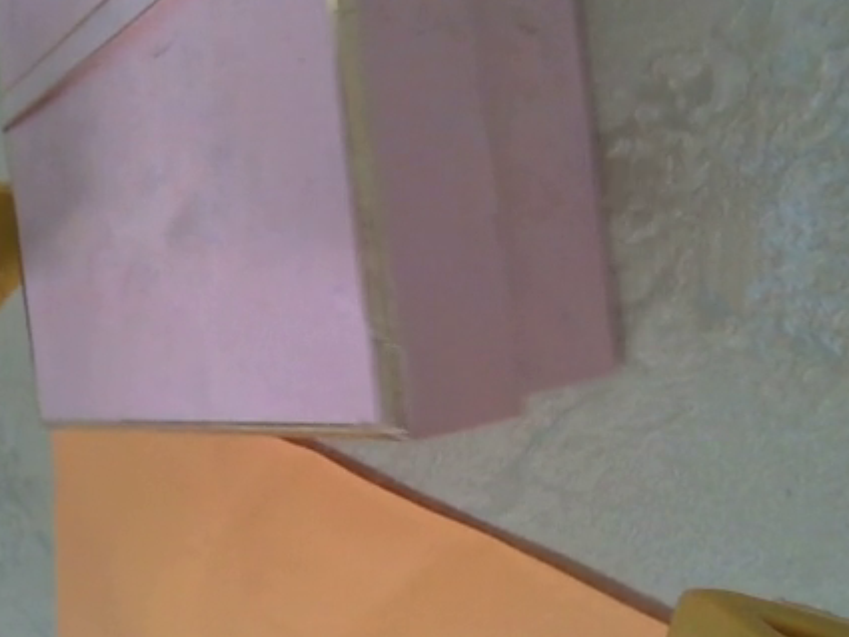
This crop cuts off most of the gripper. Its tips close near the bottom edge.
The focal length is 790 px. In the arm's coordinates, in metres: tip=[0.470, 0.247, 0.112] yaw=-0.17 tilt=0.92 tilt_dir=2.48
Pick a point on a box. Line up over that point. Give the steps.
Box: pixel (266, 164)
Spot straight below the gripper: (685, 483)
Gap right in the picture ≈ -0.045 m
Gap up in the picture ≈ 0.061 m
Picture right, in the arm's axes = (cos(yaw), sin(yaw)) = (cos(-0.17), sin(-0.17)) = (0.986, -0.169)
Picture up, in the arm's axes = (-sin(yaw), cos(yaw)) = (0.169, 0.986)
Move = gap right × picture right + gap up × picture up = -0.045 × (0.986, -0.169) + 0.061 × (0.169, 0.986) = (-0.034, 0.068) m
New position = tip + move = (0.470, 0.247) + (-0.034, 0.068) = (0.436, 0.315) m
Length of the move = √((-0.034)² + 0.068²) = 0.076 m
Lined up before the move (within 0.02 m)? 0.076 ≥ 0.02, so no
